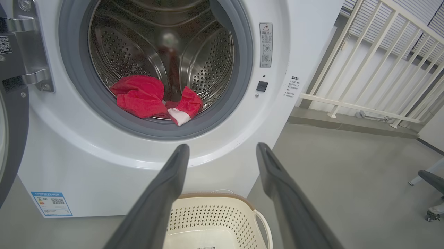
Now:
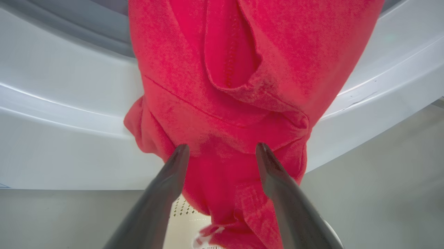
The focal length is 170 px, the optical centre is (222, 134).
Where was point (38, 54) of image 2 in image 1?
[132, 136]
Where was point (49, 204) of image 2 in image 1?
[96, 225]
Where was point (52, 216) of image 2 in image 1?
[99, 232]
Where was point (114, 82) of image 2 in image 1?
[154, 143]
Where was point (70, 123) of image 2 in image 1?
[135, 160]
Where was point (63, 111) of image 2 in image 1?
[133, 156]
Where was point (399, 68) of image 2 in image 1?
[254, 124]
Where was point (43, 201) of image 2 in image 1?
[93, 223]
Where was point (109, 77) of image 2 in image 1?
[153, 141]
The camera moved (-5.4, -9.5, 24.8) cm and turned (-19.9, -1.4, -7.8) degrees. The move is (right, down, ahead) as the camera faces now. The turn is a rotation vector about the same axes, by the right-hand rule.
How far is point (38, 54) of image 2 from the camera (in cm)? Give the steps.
In image 1: (132, 136)
Lens distortion: too large to triangulate
Estimated depth ≈ 10.9 cm
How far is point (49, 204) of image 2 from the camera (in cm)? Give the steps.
In image 1: (96, 225)
Lens distortion: too large to triangulate
Estimated depth ≈ 29.9 cm
